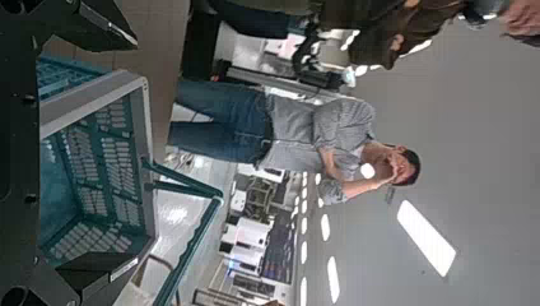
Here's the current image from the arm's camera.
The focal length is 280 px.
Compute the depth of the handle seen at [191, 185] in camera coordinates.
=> 0.40 m
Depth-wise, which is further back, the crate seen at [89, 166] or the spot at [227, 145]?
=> the spot at [227, 145]
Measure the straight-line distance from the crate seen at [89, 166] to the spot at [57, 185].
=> 0.07 m
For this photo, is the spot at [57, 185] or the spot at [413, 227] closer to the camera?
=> the spot at [57, 185]
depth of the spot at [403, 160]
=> 1.29 m
